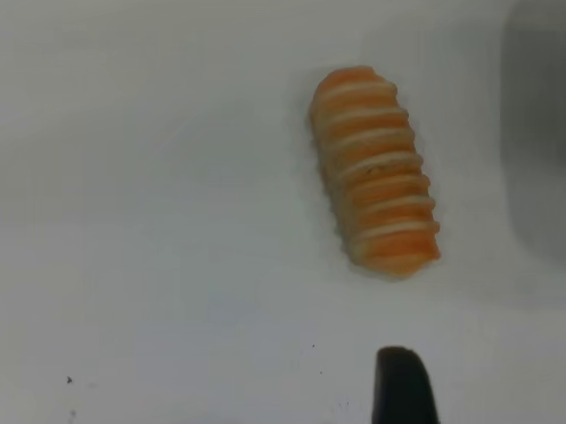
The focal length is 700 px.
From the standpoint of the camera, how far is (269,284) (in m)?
0.459

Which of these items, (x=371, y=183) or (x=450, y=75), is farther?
(x=450, y=75)

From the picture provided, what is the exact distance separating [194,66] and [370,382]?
0.256 metres

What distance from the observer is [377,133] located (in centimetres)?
45.9

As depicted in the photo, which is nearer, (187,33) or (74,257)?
(74,257)

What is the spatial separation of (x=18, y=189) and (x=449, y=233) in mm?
292

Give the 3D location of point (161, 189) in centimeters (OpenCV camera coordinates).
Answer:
(-8.3, -1.6, 47.9)

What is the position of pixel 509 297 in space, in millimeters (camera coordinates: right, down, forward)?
(150, 57, 462)

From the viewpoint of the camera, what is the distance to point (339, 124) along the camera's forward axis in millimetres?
464

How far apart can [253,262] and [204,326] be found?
0.054 m

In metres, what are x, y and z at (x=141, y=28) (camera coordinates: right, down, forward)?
(-0.103, -0.134, 0.520)

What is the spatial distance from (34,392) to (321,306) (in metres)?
0.186

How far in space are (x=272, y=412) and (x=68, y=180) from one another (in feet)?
0.680

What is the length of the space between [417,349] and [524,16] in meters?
0.271

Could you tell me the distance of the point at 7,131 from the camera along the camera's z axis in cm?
48.8

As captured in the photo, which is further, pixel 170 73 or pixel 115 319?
pixel 170 73

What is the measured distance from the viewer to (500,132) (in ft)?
1.651

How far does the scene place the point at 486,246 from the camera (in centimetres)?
47.4

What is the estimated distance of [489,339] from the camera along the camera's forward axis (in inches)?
17.79

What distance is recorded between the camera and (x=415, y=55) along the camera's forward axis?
522mm

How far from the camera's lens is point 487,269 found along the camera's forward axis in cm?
46.8
